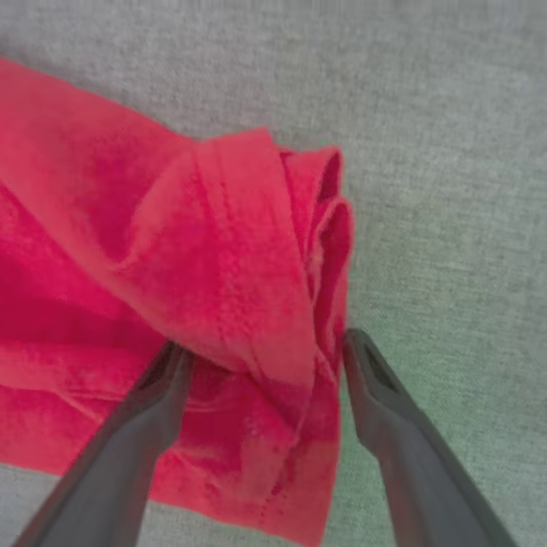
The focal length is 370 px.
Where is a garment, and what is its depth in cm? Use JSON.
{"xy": [22, 236], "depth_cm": 10.1}
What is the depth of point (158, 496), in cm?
11.3
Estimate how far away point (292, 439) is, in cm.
9.9
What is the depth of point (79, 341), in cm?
10.0
